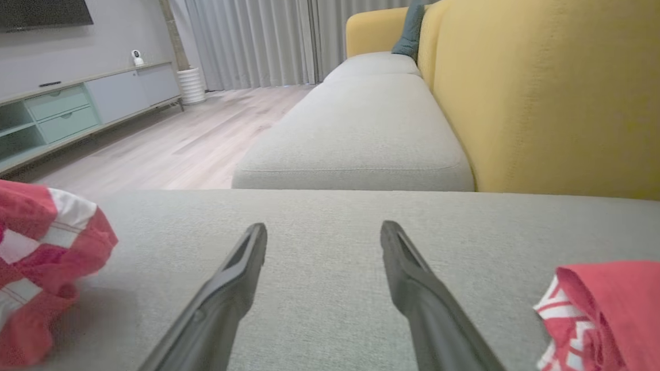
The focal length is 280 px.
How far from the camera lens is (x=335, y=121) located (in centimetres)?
80.5

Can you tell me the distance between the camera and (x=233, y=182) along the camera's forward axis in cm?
69.2

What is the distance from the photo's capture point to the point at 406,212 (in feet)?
1.233

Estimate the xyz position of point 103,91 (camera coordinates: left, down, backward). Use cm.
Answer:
(174.7, -73.3, -212.7)

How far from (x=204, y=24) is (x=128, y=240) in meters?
4.169

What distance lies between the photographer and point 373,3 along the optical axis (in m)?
3.298

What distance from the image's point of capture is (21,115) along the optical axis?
64.63 inches

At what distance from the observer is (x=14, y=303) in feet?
0.639

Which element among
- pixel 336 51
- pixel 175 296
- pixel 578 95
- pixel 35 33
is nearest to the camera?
pixel 175 296

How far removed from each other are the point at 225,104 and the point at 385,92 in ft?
8.316

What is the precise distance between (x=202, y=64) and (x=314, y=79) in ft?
5.203

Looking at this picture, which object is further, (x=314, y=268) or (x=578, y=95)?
(x=578, y=95)

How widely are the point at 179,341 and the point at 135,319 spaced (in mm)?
271

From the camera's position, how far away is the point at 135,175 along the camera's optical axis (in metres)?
1.586

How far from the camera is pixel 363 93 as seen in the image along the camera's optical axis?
1.101 meters

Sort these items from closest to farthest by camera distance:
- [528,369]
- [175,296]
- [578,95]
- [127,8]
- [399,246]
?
[399,246] → [528,369] → [175,296] → [578,95] → [127,8]

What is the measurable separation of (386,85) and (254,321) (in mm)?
1153

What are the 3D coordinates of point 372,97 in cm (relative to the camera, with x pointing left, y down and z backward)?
(-14.8, -30.9, -103.5)

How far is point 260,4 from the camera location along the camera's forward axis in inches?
136.46

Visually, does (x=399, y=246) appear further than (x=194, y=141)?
No

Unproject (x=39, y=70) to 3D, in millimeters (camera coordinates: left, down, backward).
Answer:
(2164, -868, -1995)

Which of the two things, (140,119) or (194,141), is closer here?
(194,141)

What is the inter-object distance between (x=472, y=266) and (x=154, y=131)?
9.057ft
